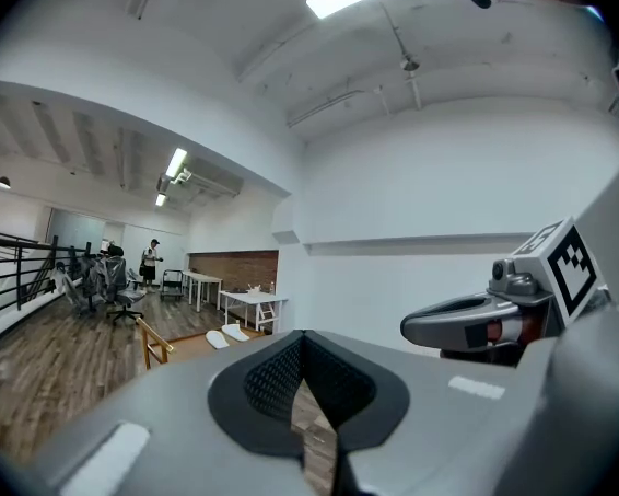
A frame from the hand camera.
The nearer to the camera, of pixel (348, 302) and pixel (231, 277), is pixel (348, 302).
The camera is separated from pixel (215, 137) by 1.3 meters.
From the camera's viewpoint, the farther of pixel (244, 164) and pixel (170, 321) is pixel (170, 321).
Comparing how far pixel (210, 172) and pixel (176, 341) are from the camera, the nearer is pixel (176, 341).
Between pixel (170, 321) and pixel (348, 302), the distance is 3.0 meters.
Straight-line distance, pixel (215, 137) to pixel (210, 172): 2.6 meters.
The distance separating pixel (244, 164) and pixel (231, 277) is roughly 2.6 meters.
